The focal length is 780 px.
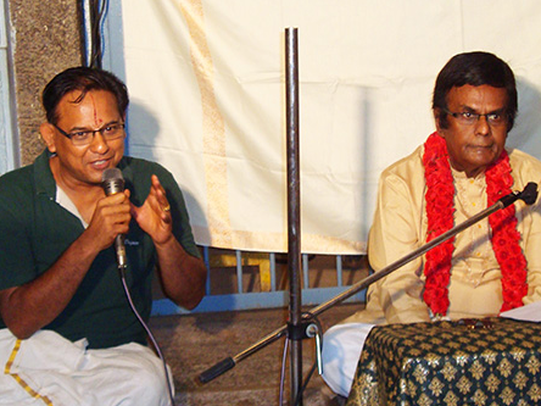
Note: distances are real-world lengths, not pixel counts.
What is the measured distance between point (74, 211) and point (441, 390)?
154 centimetres

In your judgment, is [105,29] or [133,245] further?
[105,29]

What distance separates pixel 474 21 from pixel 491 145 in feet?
3.56

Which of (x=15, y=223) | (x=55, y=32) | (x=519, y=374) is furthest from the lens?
(x=55, y=32)

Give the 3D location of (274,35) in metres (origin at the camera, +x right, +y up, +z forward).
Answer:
(0.02, 0.84, 3.91)

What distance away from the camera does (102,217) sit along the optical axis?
2539 millimetres

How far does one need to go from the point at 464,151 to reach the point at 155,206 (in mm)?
1318

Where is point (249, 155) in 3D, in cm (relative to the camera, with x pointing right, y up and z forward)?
(-11, 24, 402)

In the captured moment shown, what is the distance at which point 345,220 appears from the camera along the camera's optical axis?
4131 mm

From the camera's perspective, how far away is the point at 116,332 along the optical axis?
9.73 ft

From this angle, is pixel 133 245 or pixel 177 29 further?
pixel 177 29

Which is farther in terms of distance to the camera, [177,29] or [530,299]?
[177,29]

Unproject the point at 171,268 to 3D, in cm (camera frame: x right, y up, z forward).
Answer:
(-37, -24, 289)

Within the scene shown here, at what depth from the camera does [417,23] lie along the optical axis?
13.1 feet

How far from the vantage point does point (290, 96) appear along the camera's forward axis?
200 centimetres

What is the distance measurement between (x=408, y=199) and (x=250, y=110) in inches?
41.9

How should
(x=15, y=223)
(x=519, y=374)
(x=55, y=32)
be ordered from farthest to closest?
(x=55, y=32)
(x=15, y=223)
(x=519, y=374)

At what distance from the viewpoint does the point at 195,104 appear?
3934mm

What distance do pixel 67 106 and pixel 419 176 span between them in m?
1.50

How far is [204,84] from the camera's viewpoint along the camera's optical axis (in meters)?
3.92

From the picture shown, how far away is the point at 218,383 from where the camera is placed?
3.60 metres

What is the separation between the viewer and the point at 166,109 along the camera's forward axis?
392cm

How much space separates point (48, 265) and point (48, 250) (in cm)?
6
